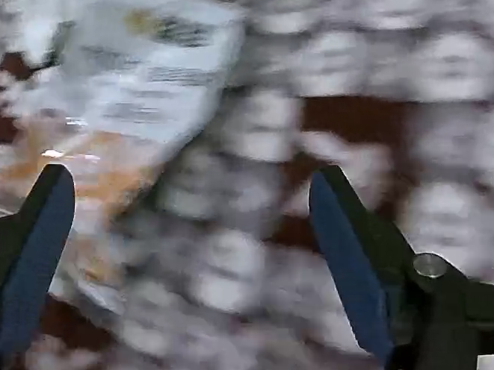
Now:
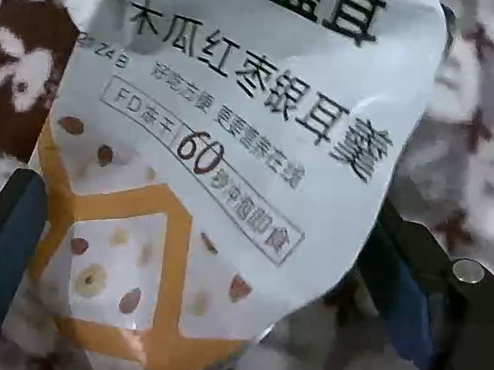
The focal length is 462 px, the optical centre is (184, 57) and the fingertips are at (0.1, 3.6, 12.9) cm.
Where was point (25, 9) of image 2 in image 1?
[12, 58]
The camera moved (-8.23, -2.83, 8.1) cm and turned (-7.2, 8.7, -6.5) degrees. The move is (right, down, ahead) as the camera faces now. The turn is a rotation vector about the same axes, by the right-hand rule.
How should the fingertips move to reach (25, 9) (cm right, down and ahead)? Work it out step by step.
Match in image 1: (12, 58)
Lens distortion: too large to triangulate
Estimated depth: about 16.9 cm
Right of the camera: about -6.1 cm
Down from the camera: about -1.8 cm
From the fingertips = (right, down, depth) - fingertips = (-6.1, -1.8, 16.9) - (0.1, 3.6, 12.9) = (-6.2, -5.4, 4.0) cm
Would the fingertips close on that exact spot? no
